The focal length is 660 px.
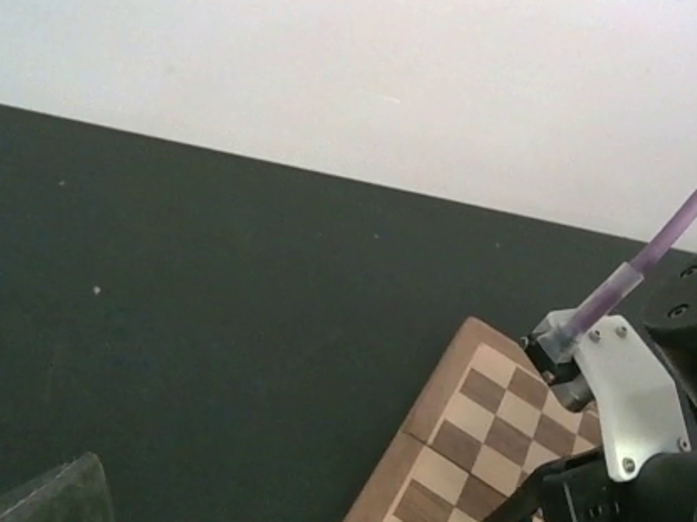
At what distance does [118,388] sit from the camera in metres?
0.401

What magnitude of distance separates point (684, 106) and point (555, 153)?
0.147m

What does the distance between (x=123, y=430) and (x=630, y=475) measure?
0.274 m

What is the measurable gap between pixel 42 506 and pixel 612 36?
0.664m

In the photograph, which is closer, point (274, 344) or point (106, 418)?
point (106, 418)

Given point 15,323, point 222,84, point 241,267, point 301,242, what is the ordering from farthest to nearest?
point 222,84 → point 301,242 → point 241,267 → point 15,323

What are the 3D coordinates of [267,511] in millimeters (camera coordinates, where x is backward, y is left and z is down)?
(-373, 45, 141)

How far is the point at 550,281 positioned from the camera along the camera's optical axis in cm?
63.5

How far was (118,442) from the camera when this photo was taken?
376mm

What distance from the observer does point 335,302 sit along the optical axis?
0.515 meters

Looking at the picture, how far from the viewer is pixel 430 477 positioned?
15.49 inches

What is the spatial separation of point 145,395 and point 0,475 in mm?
86

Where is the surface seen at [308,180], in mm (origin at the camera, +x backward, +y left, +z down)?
(-627, 37, -75)

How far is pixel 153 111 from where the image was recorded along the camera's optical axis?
0.625m

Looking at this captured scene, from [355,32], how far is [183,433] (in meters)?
0.380

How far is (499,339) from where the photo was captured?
1.672ft

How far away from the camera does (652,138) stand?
2.345ft

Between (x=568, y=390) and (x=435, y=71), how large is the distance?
1.419 ft

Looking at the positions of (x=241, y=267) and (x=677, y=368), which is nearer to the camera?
(x=677, y=368)

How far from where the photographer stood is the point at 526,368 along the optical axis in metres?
0.496

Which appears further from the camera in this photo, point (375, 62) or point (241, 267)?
point (375, 62)

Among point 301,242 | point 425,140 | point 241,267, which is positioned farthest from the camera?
point 425,140

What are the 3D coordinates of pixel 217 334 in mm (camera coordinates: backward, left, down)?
(-455, 88, 50)
